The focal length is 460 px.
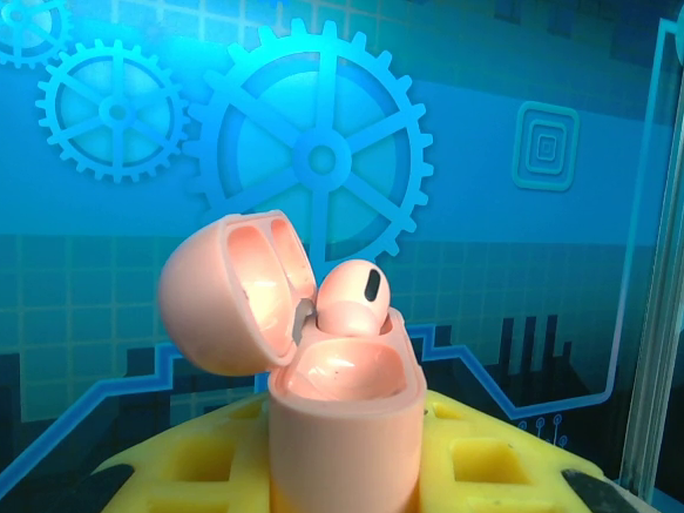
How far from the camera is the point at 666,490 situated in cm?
76.7

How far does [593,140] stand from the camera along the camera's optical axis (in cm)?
65.9

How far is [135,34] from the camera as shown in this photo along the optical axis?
40.9 centimetres

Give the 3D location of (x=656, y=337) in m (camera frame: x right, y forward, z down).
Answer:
(0.519, 0.751, 0.134)

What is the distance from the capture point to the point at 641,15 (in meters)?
0.659

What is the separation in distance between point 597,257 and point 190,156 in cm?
60.6

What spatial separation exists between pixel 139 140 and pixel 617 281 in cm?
71.3

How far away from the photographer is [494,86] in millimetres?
578

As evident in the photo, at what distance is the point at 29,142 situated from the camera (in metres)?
0.388

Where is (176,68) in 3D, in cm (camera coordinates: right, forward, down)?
(-15.7, 42.7, -17.8)

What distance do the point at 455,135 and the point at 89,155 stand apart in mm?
407

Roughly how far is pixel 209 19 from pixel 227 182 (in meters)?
0.156

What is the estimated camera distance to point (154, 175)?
0.434 metres

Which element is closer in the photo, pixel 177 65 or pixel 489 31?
pixel 177 65

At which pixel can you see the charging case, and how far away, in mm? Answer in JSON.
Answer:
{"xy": [342, 422], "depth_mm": 53}

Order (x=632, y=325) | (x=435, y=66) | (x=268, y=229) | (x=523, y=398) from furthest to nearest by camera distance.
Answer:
(x=632, y=325) > (x=523, y=398) > (x=435, y=66) > (x=268, y=229)

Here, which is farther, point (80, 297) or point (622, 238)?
point (622, 238)

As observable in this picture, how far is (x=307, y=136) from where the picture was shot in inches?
19.33
